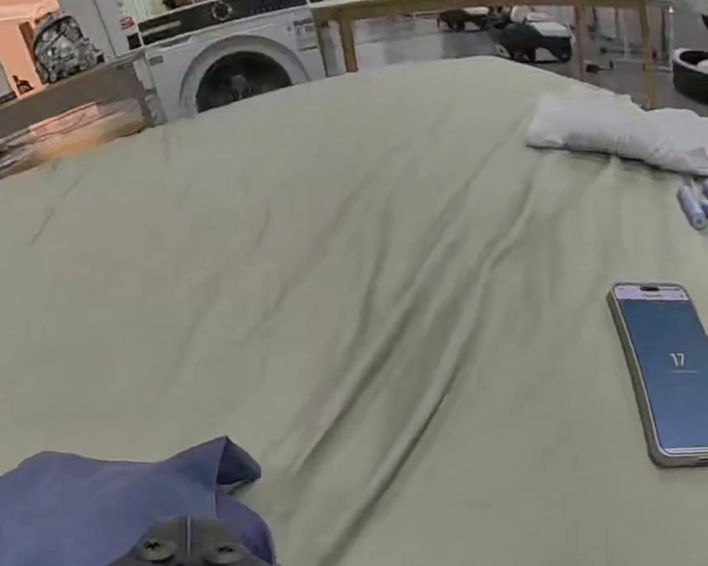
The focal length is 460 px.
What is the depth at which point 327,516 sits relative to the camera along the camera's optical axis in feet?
0.742

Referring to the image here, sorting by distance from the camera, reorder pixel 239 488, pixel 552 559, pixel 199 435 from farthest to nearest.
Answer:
pixel 199 435
pixel 239 488
pixel 552 559

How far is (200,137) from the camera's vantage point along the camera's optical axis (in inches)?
32.42

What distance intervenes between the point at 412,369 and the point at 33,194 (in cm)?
81.6

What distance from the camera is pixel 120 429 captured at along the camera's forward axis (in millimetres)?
276

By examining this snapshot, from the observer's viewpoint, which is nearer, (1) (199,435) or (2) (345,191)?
(1) (199,435)

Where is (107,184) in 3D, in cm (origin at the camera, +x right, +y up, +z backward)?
(-40.4, 17.6, -69.6)

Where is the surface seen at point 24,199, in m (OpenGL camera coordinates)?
(-0.618, 0.177, -0.725)

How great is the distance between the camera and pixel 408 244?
0.429 meters

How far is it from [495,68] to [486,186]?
0.674 meters

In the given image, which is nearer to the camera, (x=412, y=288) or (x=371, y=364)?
(x=371, y=364)

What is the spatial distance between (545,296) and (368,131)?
437 mm

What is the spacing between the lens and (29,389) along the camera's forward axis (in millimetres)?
308

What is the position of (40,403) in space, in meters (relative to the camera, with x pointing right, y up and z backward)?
(-0.239, -0.095, -0.294)

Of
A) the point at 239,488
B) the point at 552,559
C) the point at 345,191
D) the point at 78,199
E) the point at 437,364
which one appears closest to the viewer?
the point at 552,559

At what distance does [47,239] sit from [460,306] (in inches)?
21.26

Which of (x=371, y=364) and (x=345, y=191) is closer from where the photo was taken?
(x=371, y=364)

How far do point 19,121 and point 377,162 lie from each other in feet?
5.210

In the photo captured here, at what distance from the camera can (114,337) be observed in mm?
358

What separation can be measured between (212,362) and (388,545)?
185mm

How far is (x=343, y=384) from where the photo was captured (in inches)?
11.87

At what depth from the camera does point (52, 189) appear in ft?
2.428

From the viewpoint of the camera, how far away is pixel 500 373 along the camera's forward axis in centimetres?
29.9
